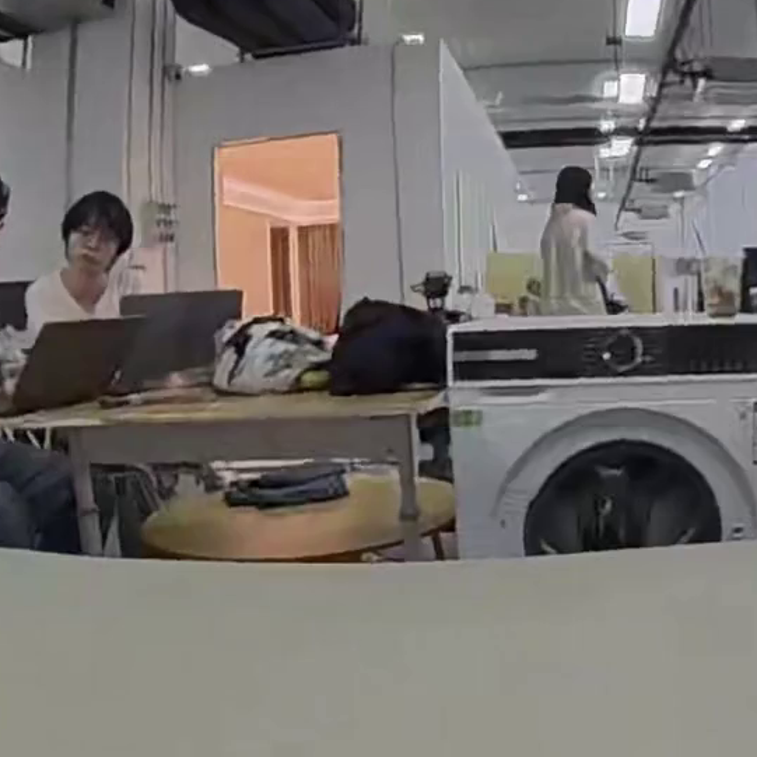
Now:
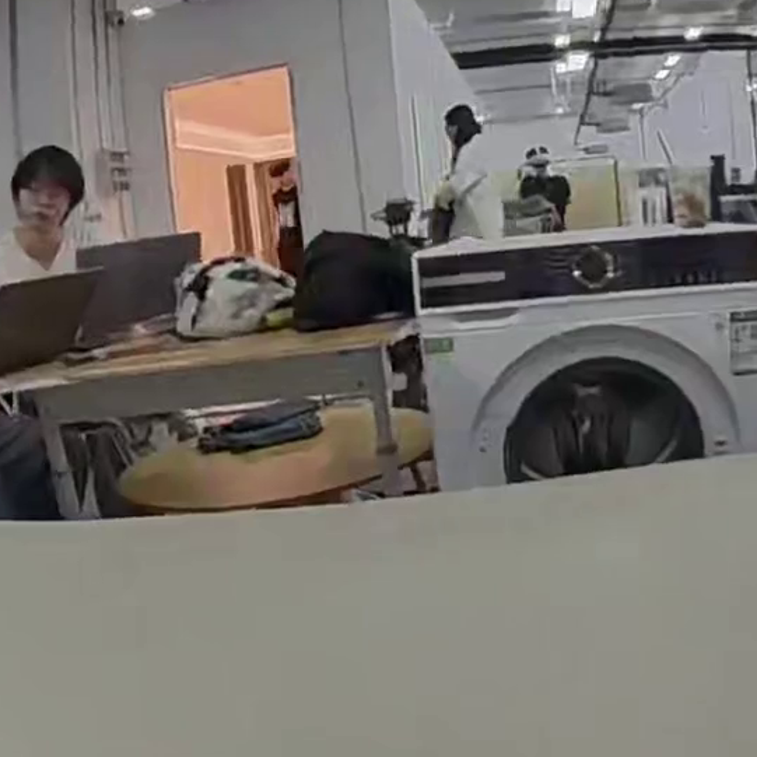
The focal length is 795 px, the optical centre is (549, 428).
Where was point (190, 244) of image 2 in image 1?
[232, 300]
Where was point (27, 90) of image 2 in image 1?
[82, 134]
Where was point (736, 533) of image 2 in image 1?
[744, 615]
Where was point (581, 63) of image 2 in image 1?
[625, 149]
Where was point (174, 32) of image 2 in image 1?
[228, 91]
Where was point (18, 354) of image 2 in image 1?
[56, 391]
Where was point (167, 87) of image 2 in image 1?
[217, 144]
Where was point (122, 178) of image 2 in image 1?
[168, 230]
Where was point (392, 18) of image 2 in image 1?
[442, 94]
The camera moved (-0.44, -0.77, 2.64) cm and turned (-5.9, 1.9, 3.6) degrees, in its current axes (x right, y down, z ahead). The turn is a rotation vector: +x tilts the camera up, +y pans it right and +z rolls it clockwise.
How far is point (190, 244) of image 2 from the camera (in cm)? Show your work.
In image 1: (232, 300)
Lens distortion: too large to triangulate
Depth ~ 159.1 cm
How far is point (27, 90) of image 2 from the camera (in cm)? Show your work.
In image 1: (82, 134)
Lens distortion: too large to triangulate
Depth ~ 479.2 cm
